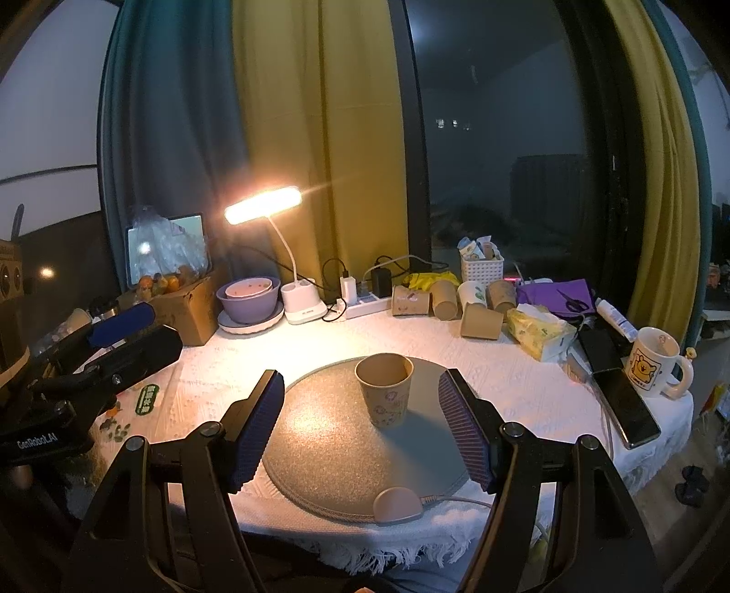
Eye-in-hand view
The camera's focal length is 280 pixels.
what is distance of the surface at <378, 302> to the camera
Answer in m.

From the lens, the surface at <378, 302> is about 0.682 m away.

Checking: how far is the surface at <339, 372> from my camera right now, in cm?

The surface at <339, 372> appears at a camera distance of 46.0 cm.

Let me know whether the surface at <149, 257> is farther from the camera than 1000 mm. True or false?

False.

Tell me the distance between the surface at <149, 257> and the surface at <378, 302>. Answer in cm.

The actual distance between the surface at <149, 257> and the surface at <378, 302> is close to 65.4 cm.

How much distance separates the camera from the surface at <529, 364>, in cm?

Measured from the camera, the surface at <529, 364> is 42.3 cm away.

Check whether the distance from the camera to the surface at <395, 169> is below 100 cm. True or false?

True.

